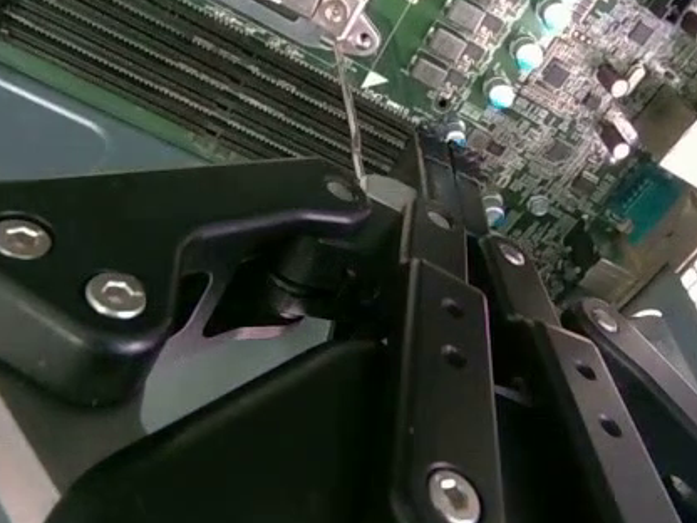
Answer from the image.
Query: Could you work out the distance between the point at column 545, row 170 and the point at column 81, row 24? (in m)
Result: Around 0.156 m, point to point.
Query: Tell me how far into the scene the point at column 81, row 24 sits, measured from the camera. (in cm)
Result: Its depth is about 20.0 cm.
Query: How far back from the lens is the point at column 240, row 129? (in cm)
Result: It's about 21.9 cm away.
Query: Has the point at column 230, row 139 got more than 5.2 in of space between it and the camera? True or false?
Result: True
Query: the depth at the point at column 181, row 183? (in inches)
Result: Roughly 3.7 in from the viewpoint.
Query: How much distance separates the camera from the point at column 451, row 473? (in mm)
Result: That's 66 mm.
